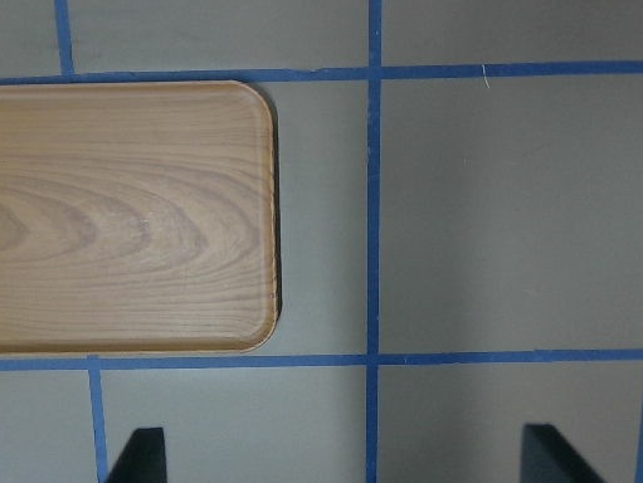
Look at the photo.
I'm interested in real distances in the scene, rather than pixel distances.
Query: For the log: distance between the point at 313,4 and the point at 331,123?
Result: 9.2 cm.
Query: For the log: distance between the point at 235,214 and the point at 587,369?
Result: 33.1 cm.
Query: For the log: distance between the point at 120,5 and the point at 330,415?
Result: 38.3 cm.
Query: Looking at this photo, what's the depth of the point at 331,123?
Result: 46.6 cm.
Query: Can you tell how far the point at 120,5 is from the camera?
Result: 44.1 cm.
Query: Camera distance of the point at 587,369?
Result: 51.7 cm.
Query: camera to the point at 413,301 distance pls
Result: 50.0 cm.
